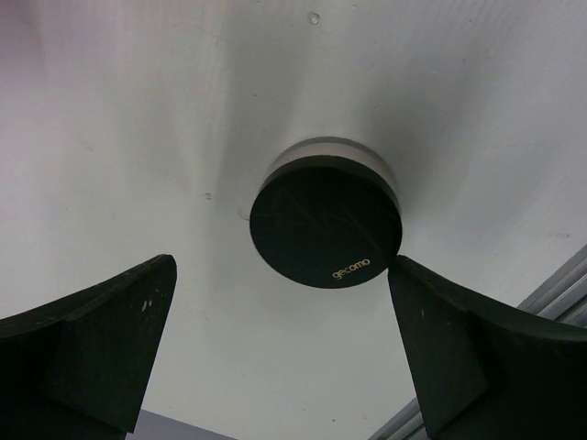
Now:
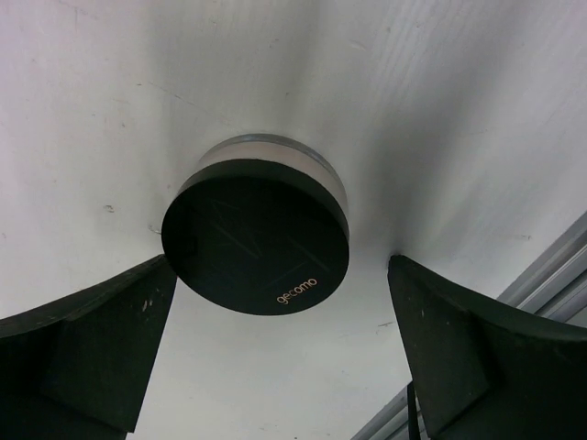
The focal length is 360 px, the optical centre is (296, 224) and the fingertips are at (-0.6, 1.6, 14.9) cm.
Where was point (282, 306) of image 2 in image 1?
[336, 281]
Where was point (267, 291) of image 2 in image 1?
[326, 267]
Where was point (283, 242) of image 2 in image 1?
[348, 225]
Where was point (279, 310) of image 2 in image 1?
[333, 284]
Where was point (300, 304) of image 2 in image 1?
[352, 280]
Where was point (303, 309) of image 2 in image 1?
[354, 284]
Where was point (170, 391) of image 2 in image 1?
[219, 368]
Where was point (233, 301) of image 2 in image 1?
[296, 274]
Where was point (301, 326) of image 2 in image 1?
[350, 306]
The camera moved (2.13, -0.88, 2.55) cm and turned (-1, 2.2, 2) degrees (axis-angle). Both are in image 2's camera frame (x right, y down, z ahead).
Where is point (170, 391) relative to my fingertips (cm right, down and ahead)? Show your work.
Same point in image 1: (219, 368)
Lens distortion: small
With the camera's turn undone = (219, 368) rotated by (1, -2.2, -2) degrees = (210, 365)
Shift in x = 210 − 170 = 40 px
Pixels from centre = 210 − 296 = -86 px
Depth = (focal length × move right − pixels from centre × move ahead) ÷ shift = (360 × 2.13 − (-86) × 2.55) ÷ 40 = (766.8 − (-219.3)) ÷ 40 = 986.1 ÷ 40 = 24.7 cm
Right of the camera ≈ -8.7 cm
Down from the camera ≈ 11.6 cm
From the fingertips = (right, down, depth) − fingertips = (-8.7, 11.6, 24.7) − (-0.6, 1.6, 14.9) = (-8.1, 10.0, 9.8) cm
Between the fingers? no
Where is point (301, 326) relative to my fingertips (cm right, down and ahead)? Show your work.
Same point in image 1: (350, 306)
Lens distortion: small
With the camera's turn undone = (350, 306) rotated by (1, -2.2, -2) degrees = (338, 297)
Shift in x = 338 − 301 = 37 px
Pixels from centre = 338 − 296 = 42 px
Depth = (focal length × move right − pixels from centre × move ahead) ÷ shift = (360 × 2.13 − 42 × 2.55) ÷ 37 = (766.8 − 107.1) ÷ 37 = 659.7 ÷ 37 = 17.8 cm
Right of the camera = (x − centre x) × depth ÷ focal length = (301 − 296) × 17.8 ÷ 360 = 0.2 cm
Down from the camera = (y − centre y) × depth ÷ focal length = (326 − 224) × 17.8 ÷ 360 = 5.0 cm
From the fingertips = (right, down, depth) − fingertips = (0.2, 5.0, 17.8) − (-0.6, 1.6, 14.9) = (0.8, 3.4, 2.9) cm
Between the fingers? no
